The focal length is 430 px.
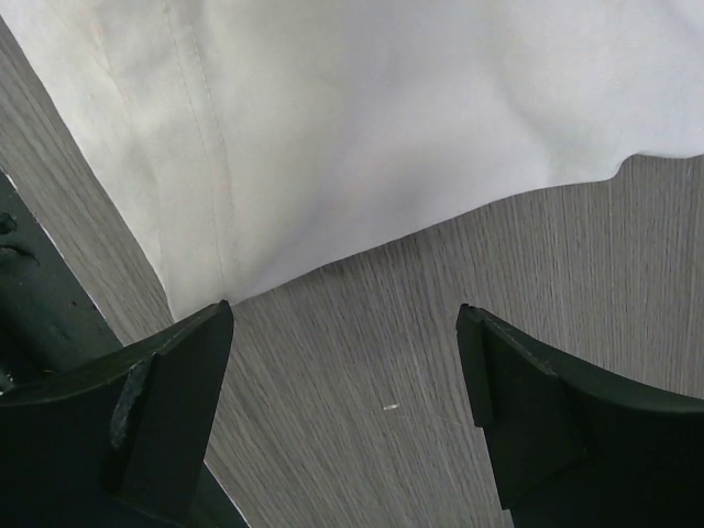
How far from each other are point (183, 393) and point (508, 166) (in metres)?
0.146

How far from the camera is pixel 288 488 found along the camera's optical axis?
231 mm

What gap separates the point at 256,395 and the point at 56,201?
11.4cm

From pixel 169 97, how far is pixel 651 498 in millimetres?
148

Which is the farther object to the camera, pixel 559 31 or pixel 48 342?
pixel 48 342

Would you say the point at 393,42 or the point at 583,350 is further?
the point at 583,350

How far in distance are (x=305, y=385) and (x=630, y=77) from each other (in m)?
0.187

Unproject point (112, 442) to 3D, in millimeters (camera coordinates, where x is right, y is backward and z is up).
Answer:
(-43, -77, -32)

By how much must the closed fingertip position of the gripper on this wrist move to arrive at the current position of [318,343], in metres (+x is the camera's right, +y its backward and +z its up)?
(-0.013, -0.049, -0.019)

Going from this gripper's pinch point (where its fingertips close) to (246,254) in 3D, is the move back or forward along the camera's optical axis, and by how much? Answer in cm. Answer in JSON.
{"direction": "forward", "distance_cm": 2.2}

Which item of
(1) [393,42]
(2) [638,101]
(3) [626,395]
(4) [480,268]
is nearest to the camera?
(3) [626,395]

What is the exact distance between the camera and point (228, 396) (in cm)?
19.7

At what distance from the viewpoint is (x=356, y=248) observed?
0.178 m

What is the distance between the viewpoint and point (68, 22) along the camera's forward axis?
0.125m

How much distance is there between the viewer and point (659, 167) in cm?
20.7

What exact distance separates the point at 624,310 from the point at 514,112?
145 millimetres

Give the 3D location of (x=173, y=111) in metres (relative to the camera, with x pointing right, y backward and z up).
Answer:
(-0.057, -0.134, 0.048)

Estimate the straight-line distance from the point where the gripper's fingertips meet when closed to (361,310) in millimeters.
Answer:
47

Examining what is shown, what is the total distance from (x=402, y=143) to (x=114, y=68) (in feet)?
0.312

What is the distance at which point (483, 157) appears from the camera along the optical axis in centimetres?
17.2

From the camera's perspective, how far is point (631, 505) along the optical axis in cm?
6.4

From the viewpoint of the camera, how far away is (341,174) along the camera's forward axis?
0.530ft

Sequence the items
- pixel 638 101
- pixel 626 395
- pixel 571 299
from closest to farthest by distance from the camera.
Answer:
pixel 626 395
pixel 638 101
pixel 571 299

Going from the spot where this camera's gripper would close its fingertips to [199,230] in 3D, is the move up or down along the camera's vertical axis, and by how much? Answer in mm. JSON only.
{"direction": "up", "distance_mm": 30}

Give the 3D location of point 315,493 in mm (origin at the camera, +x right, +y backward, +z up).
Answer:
(-21, -238, -128)

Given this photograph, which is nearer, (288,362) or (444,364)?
(288,362)

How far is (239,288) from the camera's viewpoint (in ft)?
0.577
